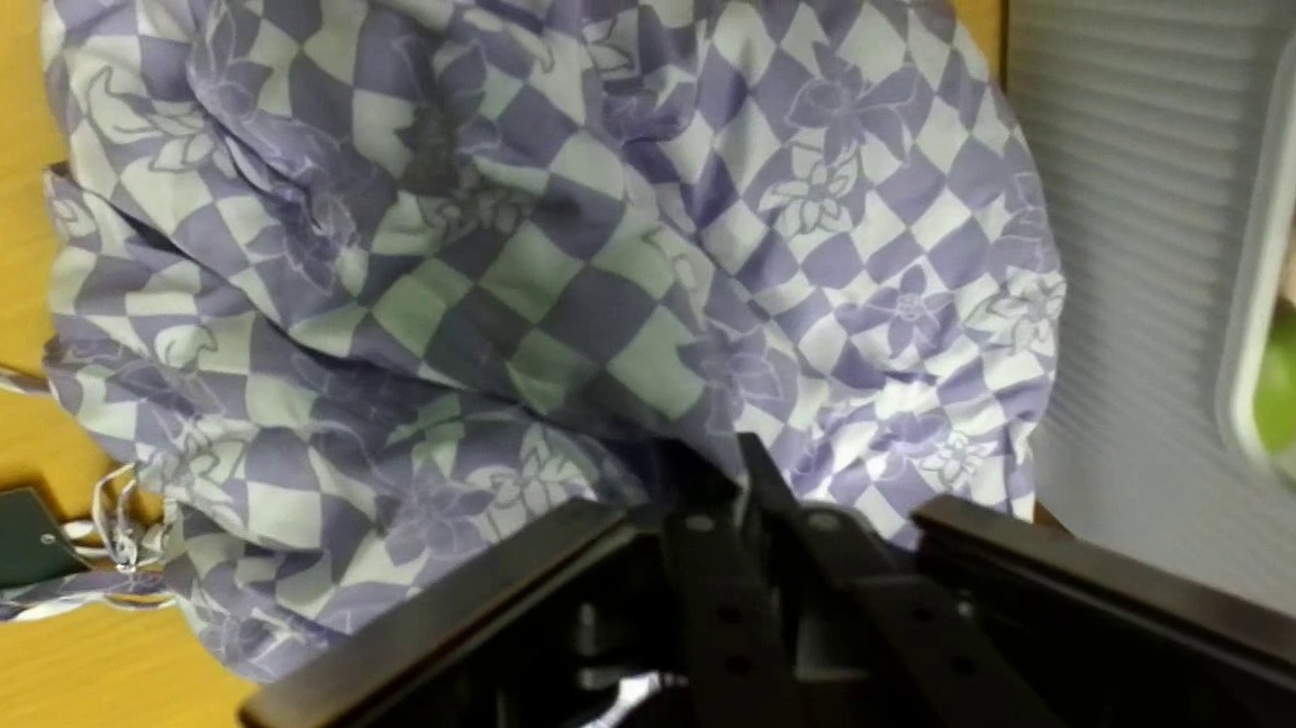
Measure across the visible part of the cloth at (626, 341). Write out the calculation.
Physical size ~ 26.5 cm
Opposite edges: (51, 341), (1057, 341)
Apparent size = 1057 - 51 = 1006 px
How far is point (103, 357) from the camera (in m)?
0.203
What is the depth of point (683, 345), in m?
0.155
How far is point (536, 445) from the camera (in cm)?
16.1
